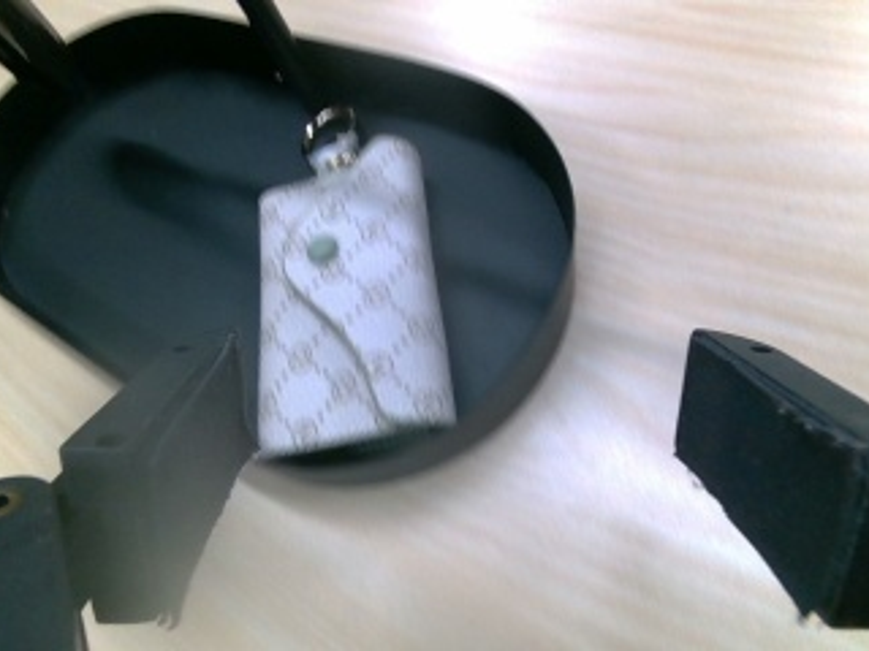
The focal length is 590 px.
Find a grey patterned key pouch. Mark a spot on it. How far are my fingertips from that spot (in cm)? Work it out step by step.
Where the fingertips would meet: pixel (455, 359), depth ≈ 11.2 cm
Grey patterned key pouch: pixel (351, 356), depth ≈ 17.5 cm
Forward = object depth − fingertip depth = 17.5 − 11.2 = 6.3 cm
Right of the fingertips ≈ -2.6 cm
Down from the fingertips ≈ 0.3 cm
Total distance = √(forward² + right² + down²) = √(6.3² + (-2.6)² + 0.3²) = 6.8 cm
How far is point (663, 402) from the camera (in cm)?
17.4
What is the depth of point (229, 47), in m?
0.278
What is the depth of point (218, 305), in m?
0.232
